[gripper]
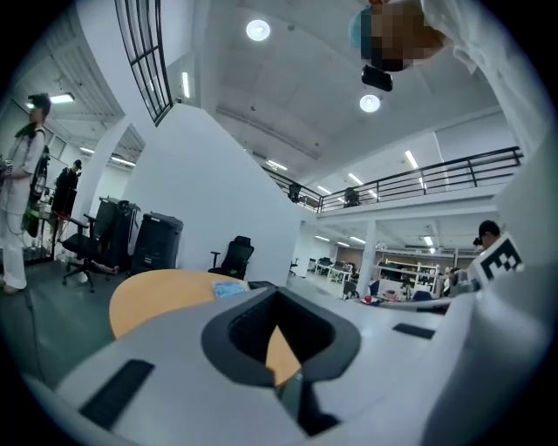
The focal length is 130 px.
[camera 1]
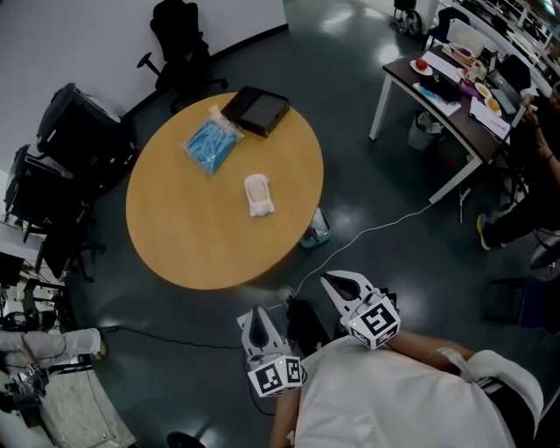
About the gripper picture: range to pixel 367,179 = 5.75 meters
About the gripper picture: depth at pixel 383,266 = 2.71 meters
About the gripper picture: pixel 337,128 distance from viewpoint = 4.06 meters
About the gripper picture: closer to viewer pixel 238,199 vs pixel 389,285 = Pixel 389,285
